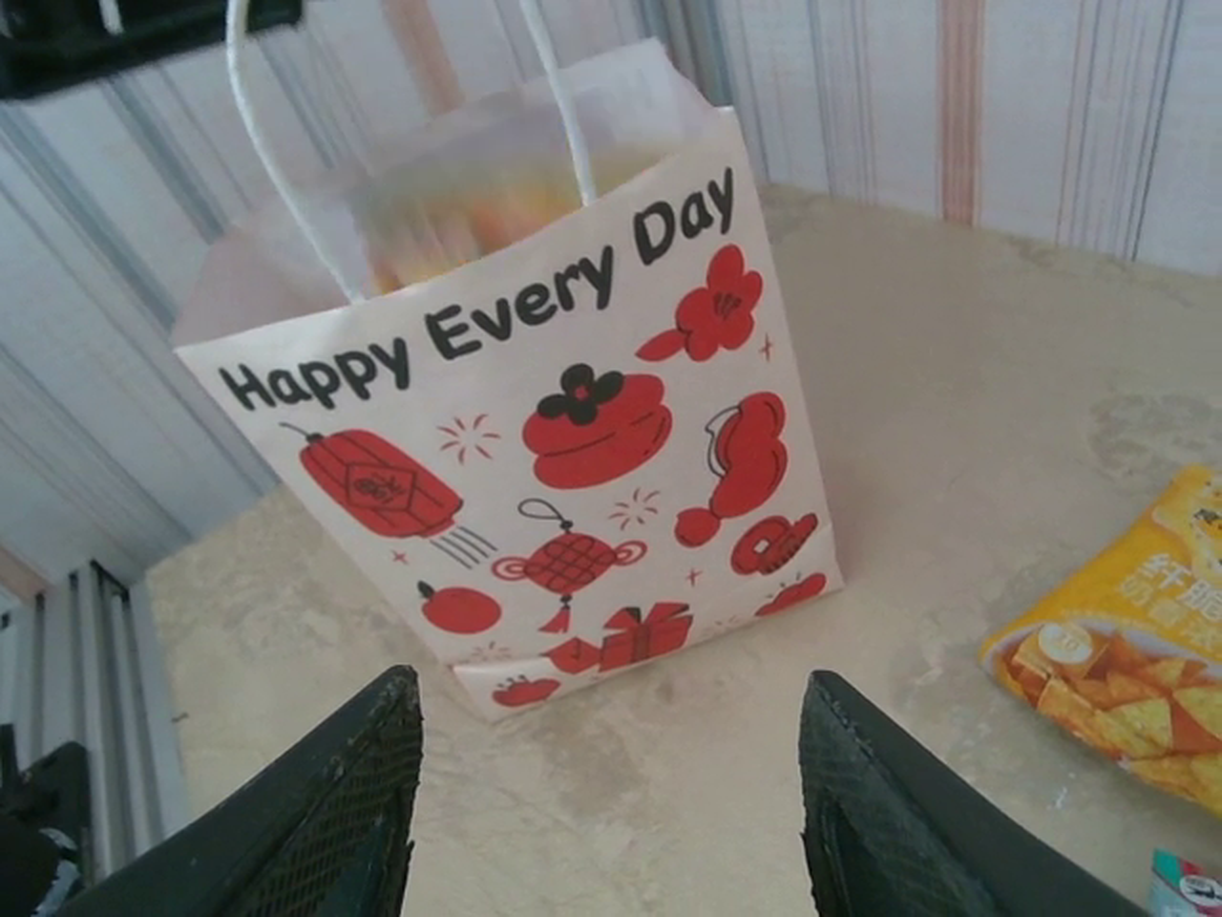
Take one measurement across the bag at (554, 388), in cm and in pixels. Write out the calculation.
Actual span ≈ 19.5 cm
Edges: (297, 493), (780, 296)
Span in pixels = √((780 − 297)² + (493 − 296)²) = 522 px
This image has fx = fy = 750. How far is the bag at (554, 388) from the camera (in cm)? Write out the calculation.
Depth = focal length × actual span / span in pixels = 750 × 19.5 / 522 = 28.0 cm
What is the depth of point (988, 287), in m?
0.56
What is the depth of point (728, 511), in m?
0.33
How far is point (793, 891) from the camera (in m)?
0.31
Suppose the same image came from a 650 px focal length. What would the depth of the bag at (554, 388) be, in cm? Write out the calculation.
Depth = focal length × actual span / span in pixels = 650 × 19.5 / 522 = 24.3 cm
